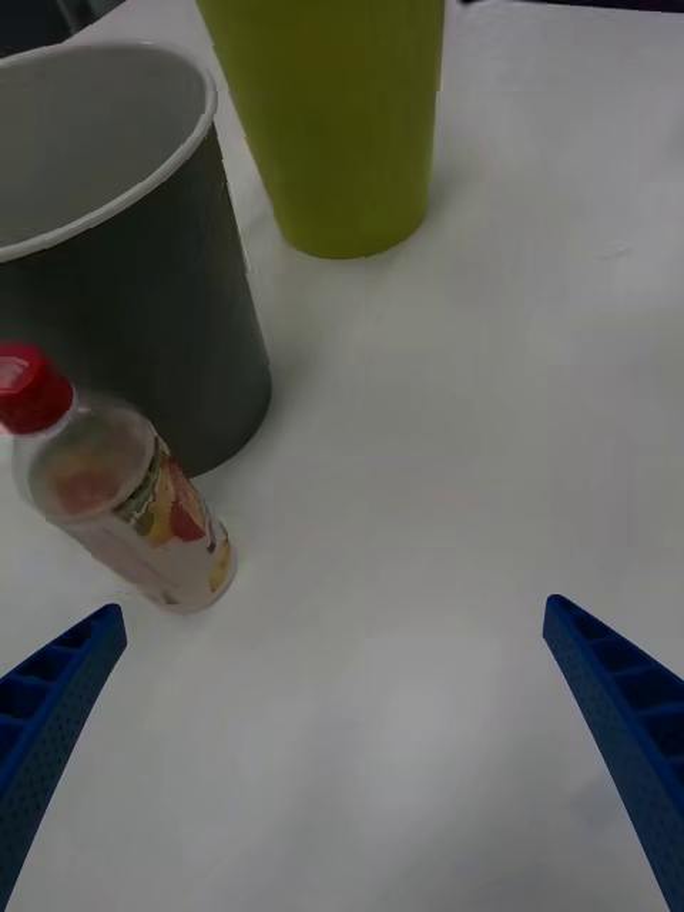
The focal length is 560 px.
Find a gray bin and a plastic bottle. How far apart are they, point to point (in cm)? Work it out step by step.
Gray bin: pixel (120, 272), depth ≈ 26.4 cm
Plastic bottle: pixel (117, 499), depth ≈ 26.3 cm
Offset in the image plane ≈ 10.7 cm
Depth offset = 26.4 - 26.3 = 0.1 cm
Distance = √(offset in the image plane² + depth offset²) = √(10.7² + 0.1²) = 10.7 cm
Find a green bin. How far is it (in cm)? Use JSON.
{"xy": [329, 114], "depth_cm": 42.0}
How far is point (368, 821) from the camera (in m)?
0.304
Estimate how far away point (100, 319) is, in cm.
27.9
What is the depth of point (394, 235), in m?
0.532
